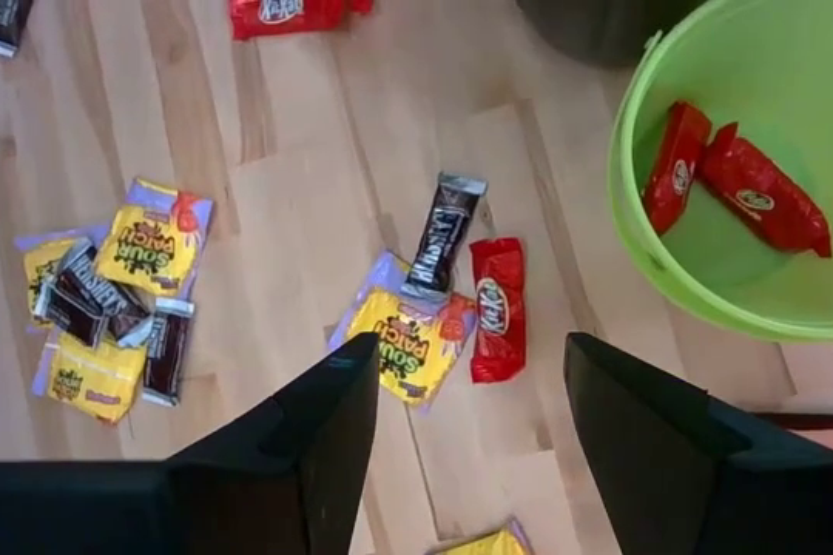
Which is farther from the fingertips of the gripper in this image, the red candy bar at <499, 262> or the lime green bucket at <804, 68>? The lime green bucket.
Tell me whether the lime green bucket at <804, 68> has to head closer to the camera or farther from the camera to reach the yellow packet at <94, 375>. Farther.
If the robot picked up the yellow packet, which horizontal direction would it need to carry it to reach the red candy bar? Right.
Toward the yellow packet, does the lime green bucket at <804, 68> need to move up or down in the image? Down.
